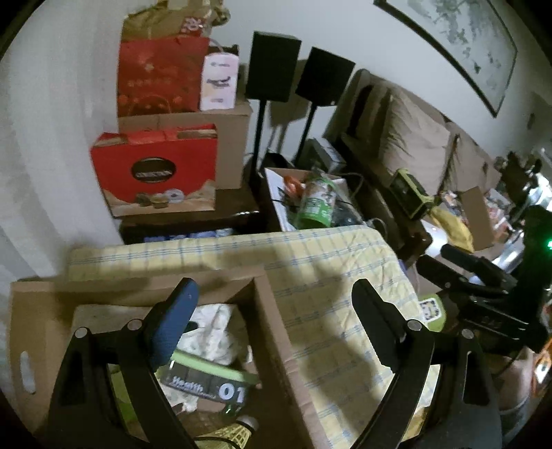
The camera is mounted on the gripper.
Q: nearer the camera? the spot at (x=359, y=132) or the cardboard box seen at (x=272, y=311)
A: The cardboard box seen at (x=272, y=311).
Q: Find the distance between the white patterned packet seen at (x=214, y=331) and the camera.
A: 206 mm.
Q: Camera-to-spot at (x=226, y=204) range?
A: 645 mm.
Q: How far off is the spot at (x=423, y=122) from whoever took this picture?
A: 739 mm.
